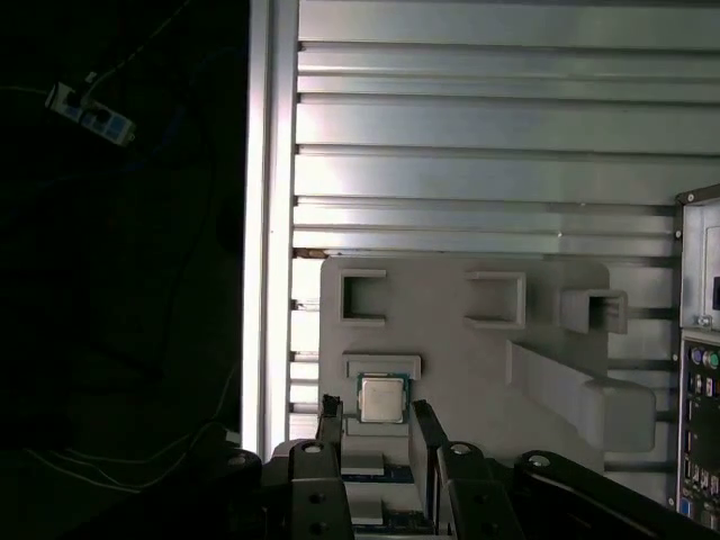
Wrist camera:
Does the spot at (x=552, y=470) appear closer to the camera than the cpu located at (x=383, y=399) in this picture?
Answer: Yep.
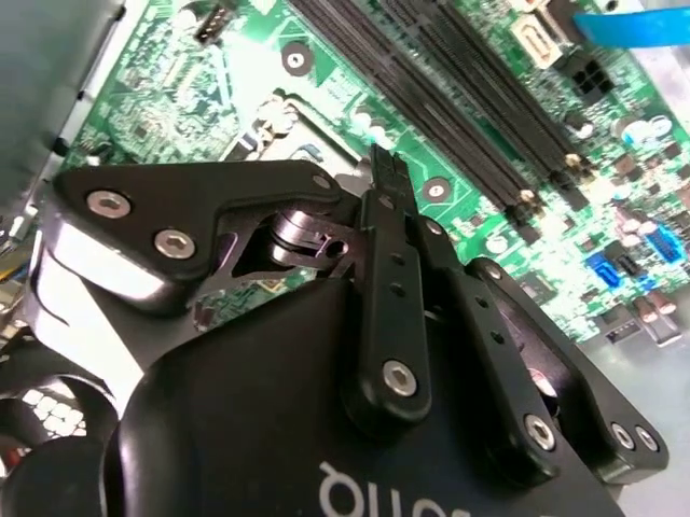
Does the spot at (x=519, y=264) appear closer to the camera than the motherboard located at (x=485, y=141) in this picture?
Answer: Nope.
